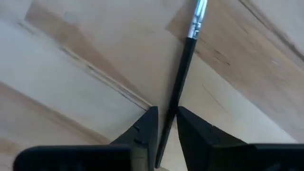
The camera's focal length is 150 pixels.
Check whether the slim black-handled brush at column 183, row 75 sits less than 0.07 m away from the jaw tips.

yes

